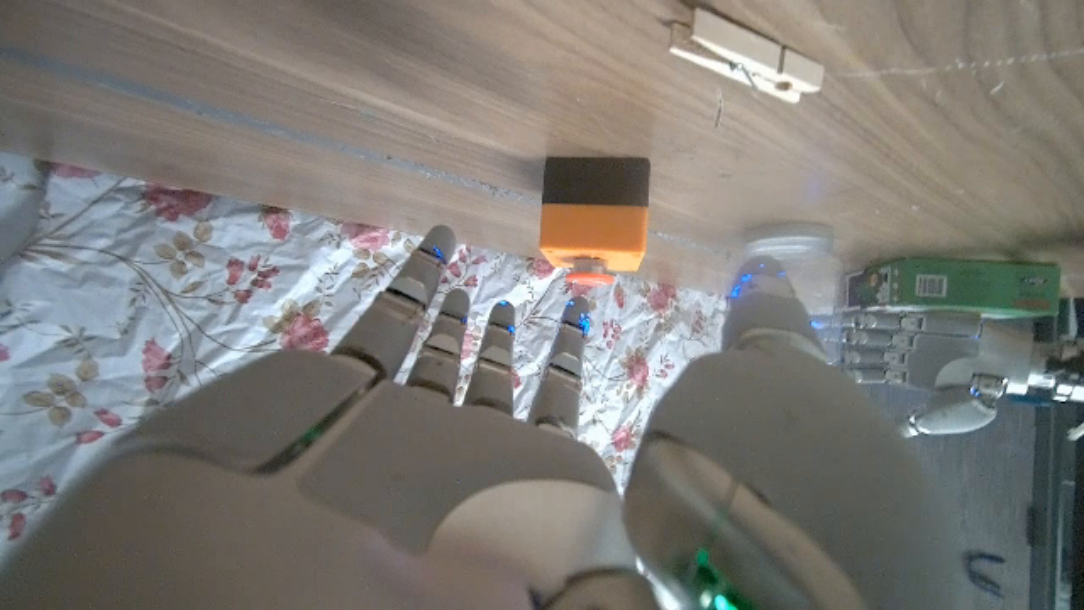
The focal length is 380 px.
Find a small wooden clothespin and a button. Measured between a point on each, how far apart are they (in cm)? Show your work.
Small wooden clothespin: pixel (746, 56), depth ≈ 15.8 cm
Button: pixel (593, 210), depth ≈ 26.7 cm
Gap in the image plane ≈ 5.9 cm
Depth gap = 26.7 − 15.8 = 10.9 cm
Straight-line distance = √(gap in the image plane² + depth gap²) = √(5.9² + 10.9²) = 12.4 cm
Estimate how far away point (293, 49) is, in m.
0.186
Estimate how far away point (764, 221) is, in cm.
37.3
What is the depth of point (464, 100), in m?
0.215
